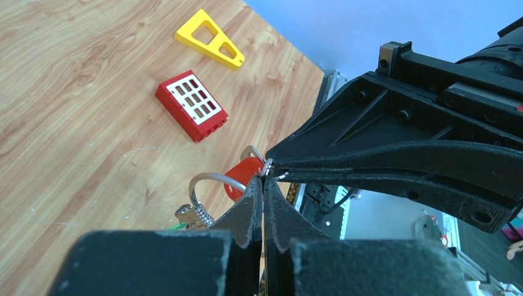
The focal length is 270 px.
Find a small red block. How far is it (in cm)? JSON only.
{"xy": [184, 95], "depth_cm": 40.3}
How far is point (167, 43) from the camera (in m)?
0.461
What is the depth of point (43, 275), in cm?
26.9
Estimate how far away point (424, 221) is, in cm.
70.8
